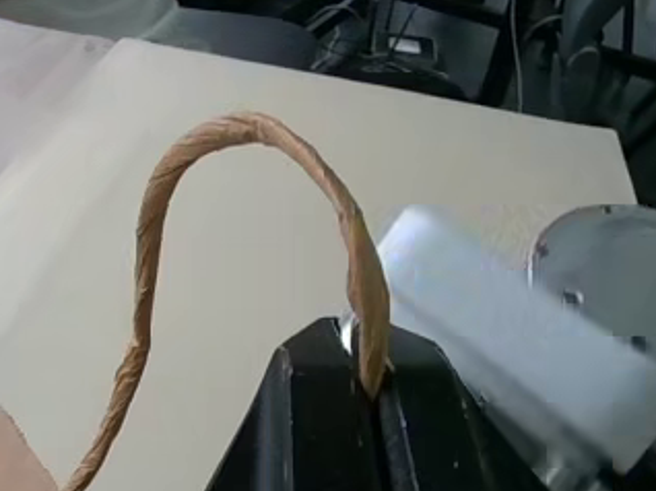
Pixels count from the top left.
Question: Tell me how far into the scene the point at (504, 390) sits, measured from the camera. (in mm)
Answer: 119

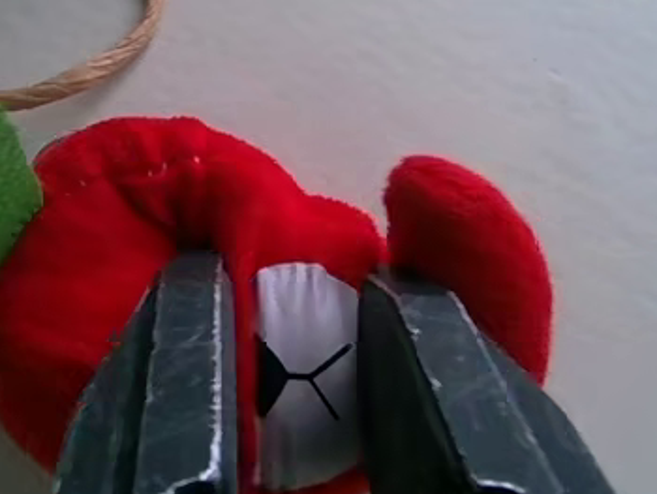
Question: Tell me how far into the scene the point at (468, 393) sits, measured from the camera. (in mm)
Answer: 70

